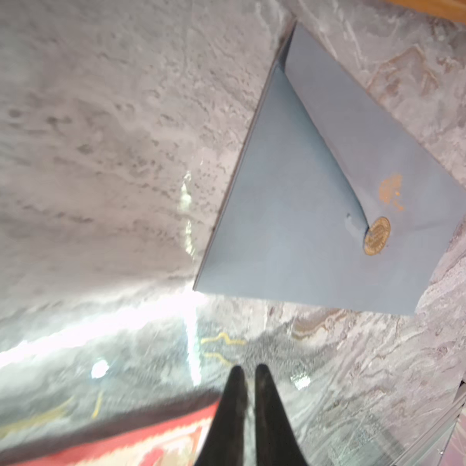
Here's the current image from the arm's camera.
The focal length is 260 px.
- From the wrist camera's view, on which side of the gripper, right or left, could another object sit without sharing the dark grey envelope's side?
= left
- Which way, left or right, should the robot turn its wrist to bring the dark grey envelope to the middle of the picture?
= right
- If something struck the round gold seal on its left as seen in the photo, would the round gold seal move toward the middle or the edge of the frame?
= the edge
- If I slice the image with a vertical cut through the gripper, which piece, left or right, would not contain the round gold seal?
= left
